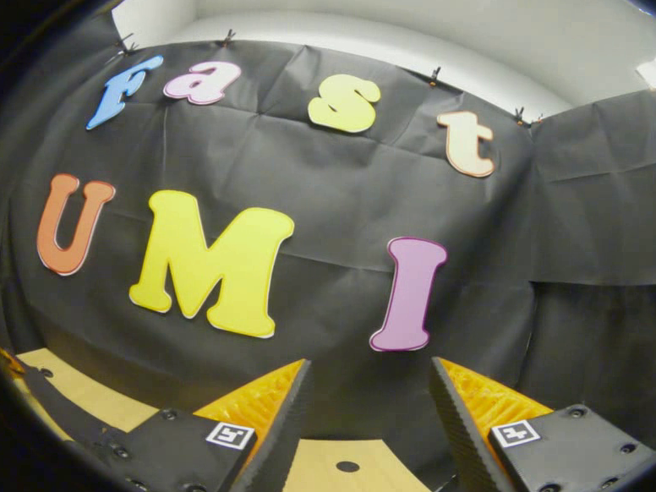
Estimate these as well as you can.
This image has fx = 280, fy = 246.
Does the surface at (297,326) or the surface at (374,90) sit farther from the camera?
Answer: The surface at (374,90)
How far away does the surface at (269,99) sit from the point where this was shot (inches)?
Answer: Around 24.9 inches
Are the camera and the surface at (554,260) separated by more than 10 inches?
Answer: Yes
The surface at (554,260) from the surface at (522,369), distance (inches)?
Answer: Around 16.4 inches
